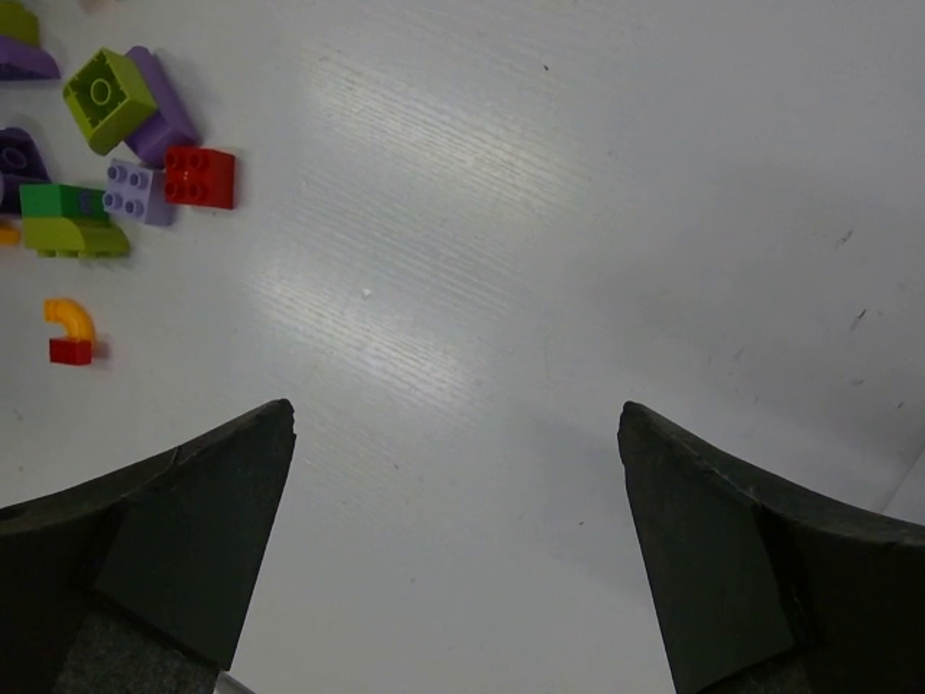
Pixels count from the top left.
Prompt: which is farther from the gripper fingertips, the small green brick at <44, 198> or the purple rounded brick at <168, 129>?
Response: the small green brick

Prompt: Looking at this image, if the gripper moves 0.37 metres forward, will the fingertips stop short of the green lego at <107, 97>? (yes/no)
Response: no

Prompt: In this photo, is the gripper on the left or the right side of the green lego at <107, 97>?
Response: right

